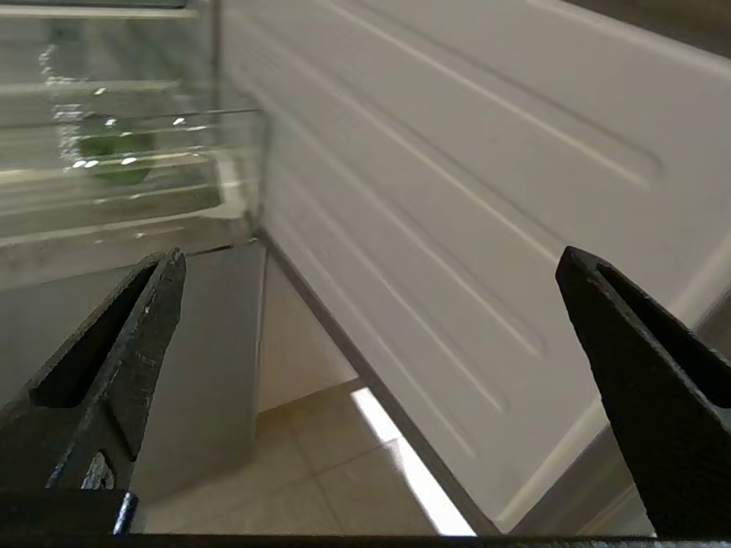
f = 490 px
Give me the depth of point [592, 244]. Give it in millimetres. The z-distance from the camera to point [592, 244] is 229 millimetres.
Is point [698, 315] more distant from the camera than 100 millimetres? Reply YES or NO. YES
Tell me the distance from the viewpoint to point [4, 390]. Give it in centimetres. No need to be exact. From where the picture was taken, point [4, 390] is about 66 centimetres away.
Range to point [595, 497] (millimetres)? The camera is separated from point [595, 497] by 263 millimetres.
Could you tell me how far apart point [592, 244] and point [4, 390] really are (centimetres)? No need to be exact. Going straight from point [592, 244] to point [4, 390] covers 76 centimetres.
